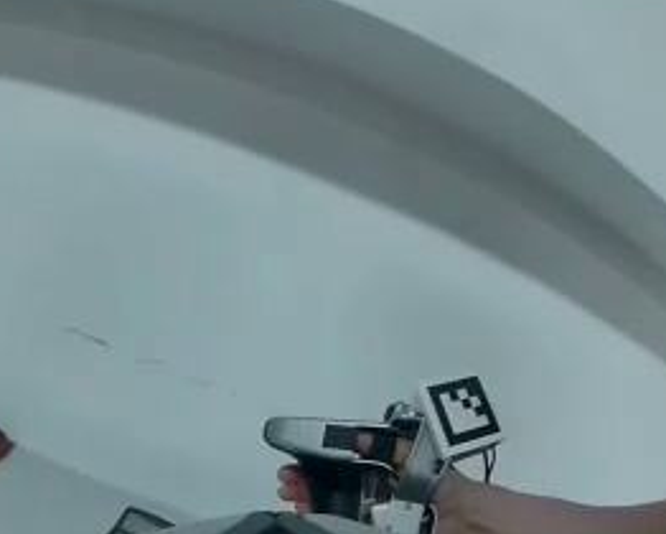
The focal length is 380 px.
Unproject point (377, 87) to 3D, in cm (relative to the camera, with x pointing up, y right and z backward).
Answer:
(23.5, 6.2, -50.0)

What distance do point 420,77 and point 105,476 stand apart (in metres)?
0.730

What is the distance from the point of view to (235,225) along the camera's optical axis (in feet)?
1.687

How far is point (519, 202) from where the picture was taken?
21.62 inches

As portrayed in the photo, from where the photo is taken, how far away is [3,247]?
17.87 inches

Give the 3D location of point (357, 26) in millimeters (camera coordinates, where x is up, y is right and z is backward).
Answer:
(279, 35, -427)

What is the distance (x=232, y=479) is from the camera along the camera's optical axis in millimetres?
515

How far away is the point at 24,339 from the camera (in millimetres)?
459

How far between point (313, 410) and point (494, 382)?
0.282 metres

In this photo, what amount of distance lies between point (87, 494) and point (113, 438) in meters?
0.100

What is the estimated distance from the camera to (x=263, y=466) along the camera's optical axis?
522mm

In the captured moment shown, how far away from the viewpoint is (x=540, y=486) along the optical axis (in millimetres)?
590

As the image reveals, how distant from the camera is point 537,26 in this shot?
0.441m

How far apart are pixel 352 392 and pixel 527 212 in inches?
14.40

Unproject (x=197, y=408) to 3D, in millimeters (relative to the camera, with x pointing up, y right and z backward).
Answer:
(-204, -195, -507)

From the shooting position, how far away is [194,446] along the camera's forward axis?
0.506 m

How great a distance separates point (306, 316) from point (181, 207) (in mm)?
230

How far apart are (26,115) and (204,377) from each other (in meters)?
0.488
